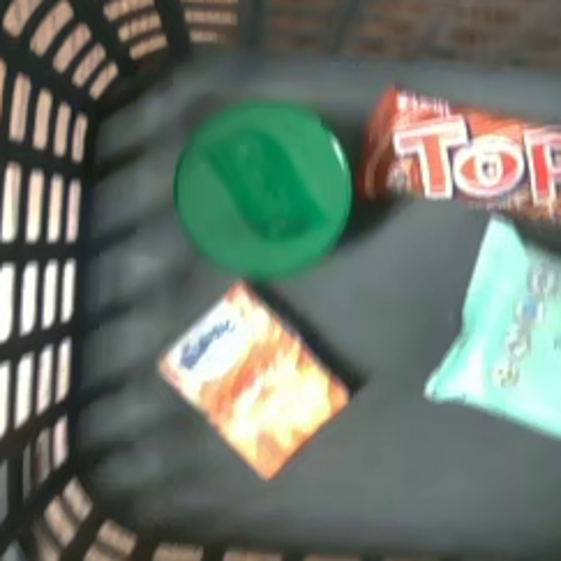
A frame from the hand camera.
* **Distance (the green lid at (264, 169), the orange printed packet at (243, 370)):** 10.1 cm
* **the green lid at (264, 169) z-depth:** 26.8 cm
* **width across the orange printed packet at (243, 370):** 7.0 cm
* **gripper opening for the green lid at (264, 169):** 6.2 cm
